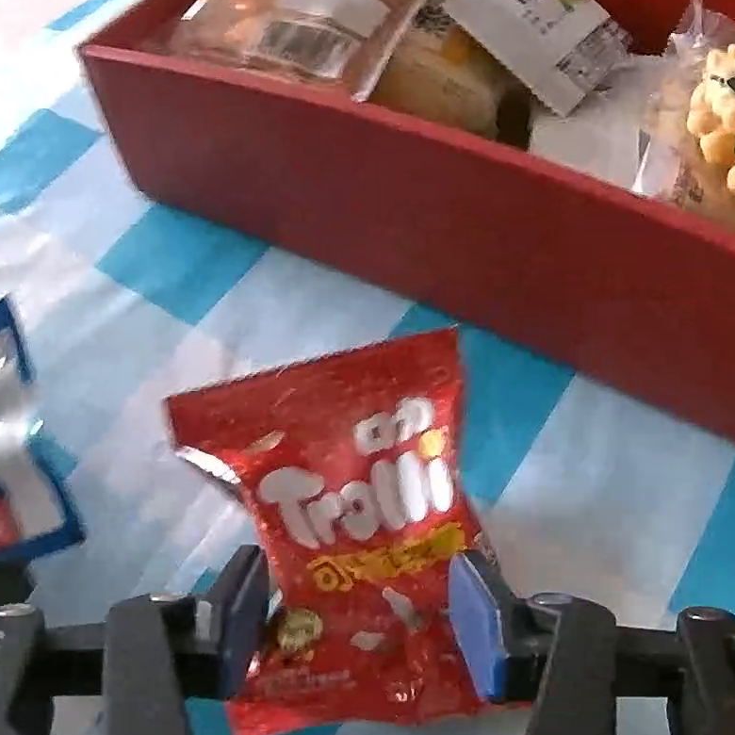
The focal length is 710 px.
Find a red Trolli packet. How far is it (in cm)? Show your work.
Position in the image: (351, 462)
Edge pixels: (309, 360), (386, 722)
Size in the image = sqrt((386 - 309)**2 + (722 - 360)**2) = 370 px
True size ~ 7.3 cm
Depth = focal length * true size / size in the image = 710 * 7.3 / 370 = 14.0 cm
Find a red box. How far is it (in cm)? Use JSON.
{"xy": [539, 237], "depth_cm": 16.7}
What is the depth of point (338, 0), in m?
0.203
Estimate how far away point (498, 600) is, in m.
0.105
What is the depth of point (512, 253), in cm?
17.7
